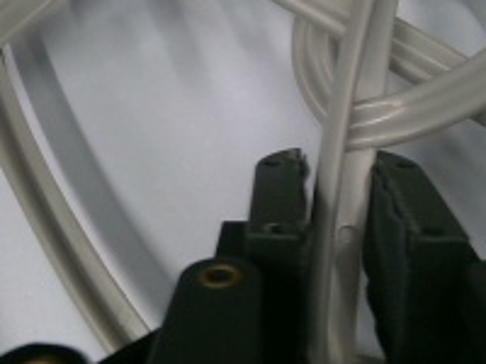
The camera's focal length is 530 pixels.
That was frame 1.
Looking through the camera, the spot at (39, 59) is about 0.155 m away.
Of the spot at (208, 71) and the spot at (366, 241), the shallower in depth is the spot at (366, 241).
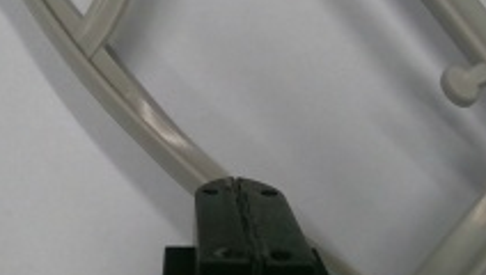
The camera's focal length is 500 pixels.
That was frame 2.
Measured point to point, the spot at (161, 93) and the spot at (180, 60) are 0.012 m apart.
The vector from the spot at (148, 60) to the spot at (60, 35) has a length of 0.027 m.
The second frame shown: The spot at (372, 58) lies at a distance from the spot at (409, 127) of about 0.023 m.
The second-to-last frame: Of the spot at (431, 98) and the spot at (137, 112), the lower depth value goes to the spot at (431, 98).
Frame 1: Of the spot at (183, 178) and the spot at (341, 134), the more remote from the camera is the spot at (183, 178).
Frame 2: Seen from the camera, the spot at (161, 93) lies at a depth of 0.140 m.
